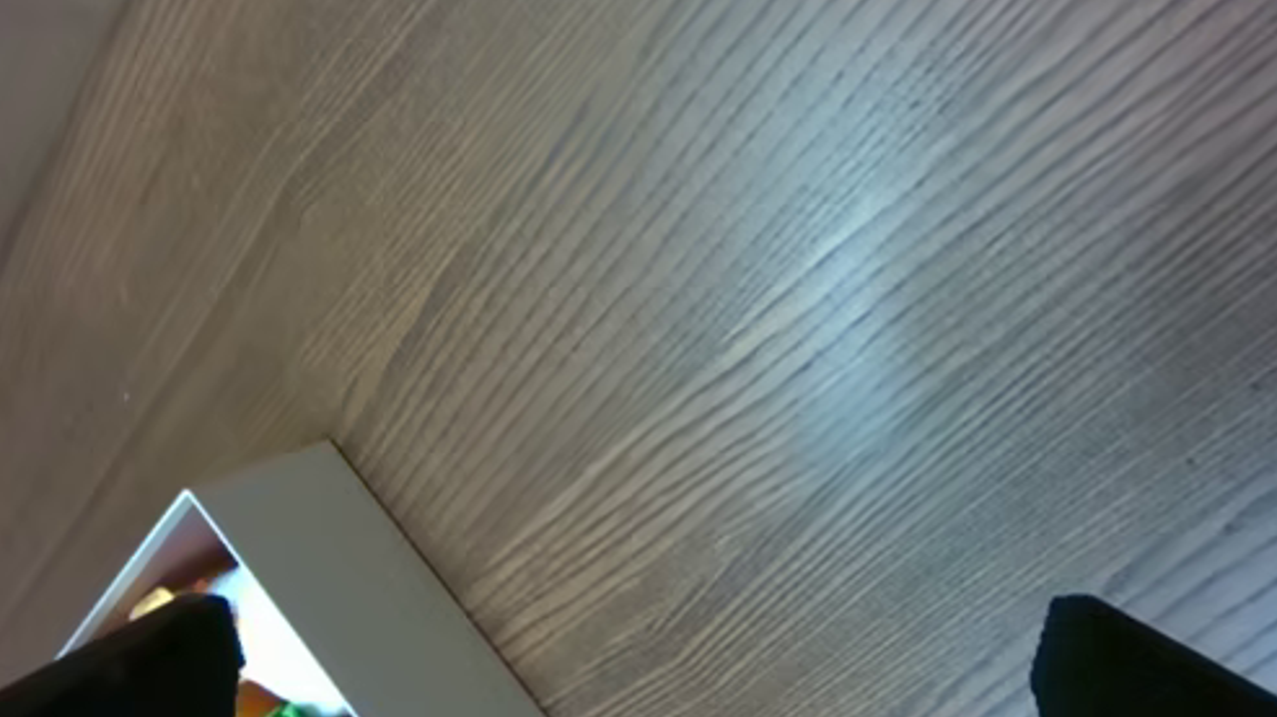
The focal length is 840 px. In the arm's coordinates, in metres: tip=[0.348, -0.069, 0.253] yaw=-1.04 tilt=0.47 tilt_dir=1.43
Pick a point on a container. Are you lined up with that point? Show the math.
Container: pixel (387, 612)
Spot straight below the gripper: (874, 338)
Error right in the image ≈ -0.214 m
Error up in the image ≈ -0.141 m
Image right, in the arm's axes = (cos(yaw), sin(yaw)) = (cos(-1.04), sin(-1.04)) = (0.506, -0.862)
Image up, in the arm's axes = (-sin(yaw), cos(yaw)) = (0.862, 0.506)
Move = error right * image right + error up * image up = -0.214 * (0.506, -0.862) + (-0.141) * (0.862, 0.506) = (-0.230, 0.113) m
Goal = tip + move = (0.348, -0.069) + (-0.230, 0.113) = (0.118, 0.044) m
Distance to move = sqrt((-0.230)^2 + 0.113^2) = 0.256 m
Lined up (within 0.02 m)? 0.256 >= 0.02, so no
